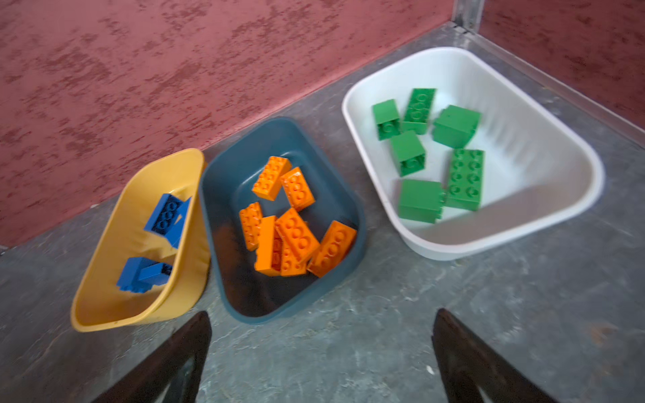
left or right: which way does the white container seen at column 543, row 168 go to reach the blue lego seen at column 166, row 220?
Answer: left
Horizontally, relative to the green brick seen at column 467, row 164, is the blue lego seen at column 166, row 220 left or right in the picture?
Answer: left
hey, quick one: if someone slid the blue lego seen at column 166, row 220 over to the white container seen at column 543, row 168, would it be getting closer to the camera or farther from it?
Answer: closer
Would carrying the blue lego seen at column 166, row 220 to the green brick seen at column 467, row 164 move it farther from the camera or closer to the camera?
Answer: closer
